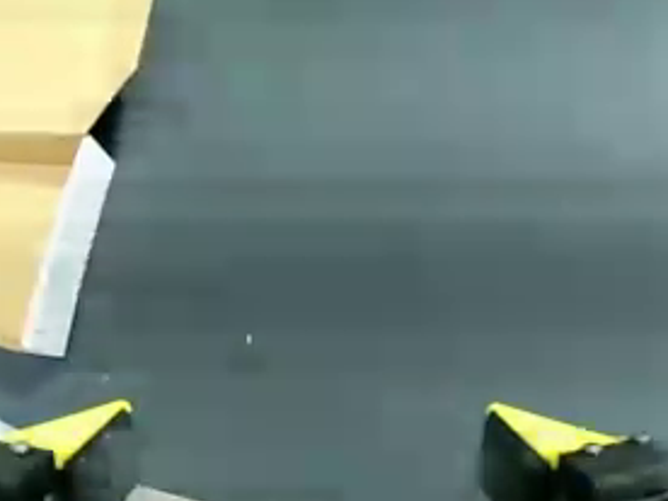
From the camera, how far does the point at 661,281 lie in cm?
28.4

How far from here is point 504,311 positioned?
0.290m

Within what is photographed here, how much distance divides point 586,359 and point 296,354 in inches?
6.94

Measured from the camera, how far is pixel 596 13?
34.3 cm

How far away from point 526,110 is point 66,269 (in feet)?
1.076

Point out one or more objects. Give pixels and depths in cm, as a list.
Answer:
- box (13,144): 32.0 cm

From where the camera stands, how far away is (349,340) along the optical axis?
29.3 cm

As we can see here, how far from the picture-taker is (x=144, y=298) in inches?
12.18

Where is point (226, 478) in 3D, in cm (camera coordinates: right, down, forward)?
(-6.2, 13.7, 27.7)

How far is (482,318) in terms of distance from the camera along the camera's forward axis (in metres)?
0.290

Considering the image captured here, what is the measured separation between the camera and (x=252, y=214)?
1.046 feet

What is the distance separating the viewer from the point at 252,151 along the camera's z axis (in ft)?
1.085

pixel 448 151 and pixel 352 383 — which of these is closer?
pixel 352 383

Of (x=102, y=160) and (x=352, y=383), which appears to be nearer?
(x=352, y=383)

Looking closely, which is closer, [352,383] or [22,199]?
[352,383]

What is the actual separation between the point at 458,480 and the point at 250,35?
34.0 centimetres

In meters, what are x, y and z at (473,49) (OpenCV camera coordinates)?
(0.103, -0.144, 0.340)

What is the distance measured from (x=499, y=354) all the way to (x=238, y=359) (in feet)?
0.506
